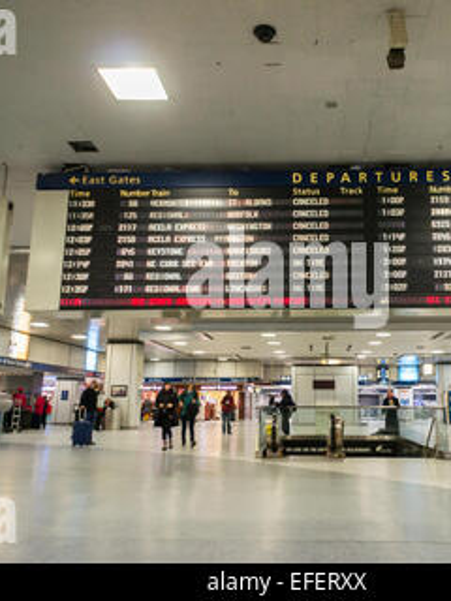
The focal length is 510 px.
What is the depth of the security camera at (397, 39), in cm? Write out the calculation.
Endpoints: (398, 8), (396, 70)
Real span: about 39.1 cm
Span in the image = sqrt((398 - 396)^2 + (70 - 8)^2) = 62 px
Depth = focal length * real span / span in the image = 510 * 39.1 / 62 = 321.6 cm
